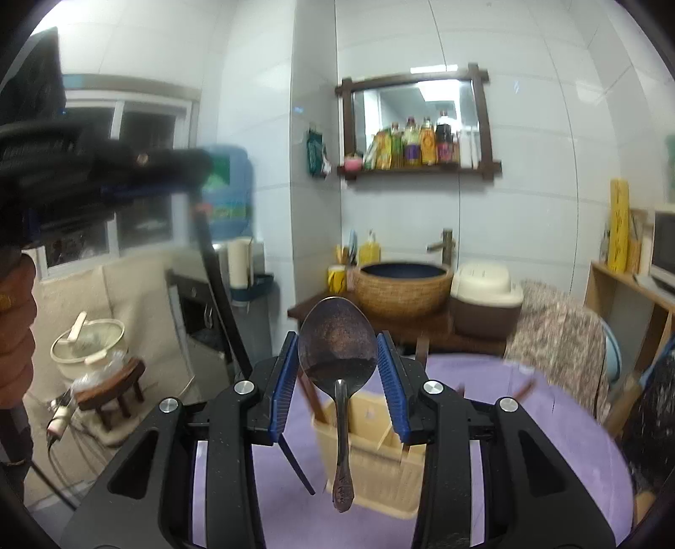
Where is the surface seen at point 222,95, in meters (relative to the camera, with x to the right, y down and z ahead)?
(-0.619, -0.942, 1.040)

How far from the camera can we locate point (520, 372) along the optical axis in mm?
452

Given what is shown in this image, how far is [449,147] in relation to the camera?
89.5 centimetres

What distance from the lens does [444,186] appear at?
3.449 feet

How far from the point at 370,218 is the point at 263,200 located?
52.0cm

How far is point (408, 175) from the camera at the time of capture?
1.12m

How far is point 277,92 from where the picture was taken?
88.3 centimetres

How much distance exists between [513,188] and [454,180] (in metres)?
0.28

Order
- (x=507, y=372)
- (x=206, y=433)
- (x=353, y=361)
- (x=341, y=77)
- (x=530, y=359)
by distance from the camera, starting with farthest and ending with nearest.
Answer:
1. (x=341, y=77)
2. (x=530, y=359)
3. (x=507, y=372)
4. (x=353, y=361)
5. (x=206, y=433)

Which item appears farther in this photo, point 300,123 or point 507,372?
point 300,123

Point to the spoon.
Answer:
(338, 351)

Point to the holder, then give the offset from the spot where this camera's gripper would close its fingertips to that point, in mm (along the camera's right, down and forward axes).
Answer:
(371, 460), offset (32, 149, 76)

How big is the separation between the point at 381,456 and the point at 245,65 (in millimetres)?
1507

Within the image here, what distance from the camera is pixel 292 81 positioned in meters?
0.86

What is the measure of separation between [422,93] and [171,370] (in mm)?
1779

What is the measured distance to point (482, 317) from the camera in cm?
63.4

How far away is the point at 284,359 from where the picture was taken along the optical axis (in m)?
0.10

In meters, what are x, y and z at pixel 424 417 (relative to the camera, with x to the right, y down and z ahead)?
(0.026, 0.044, 0.067)

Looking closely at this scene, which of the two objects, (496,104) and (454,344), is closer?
(454,344)
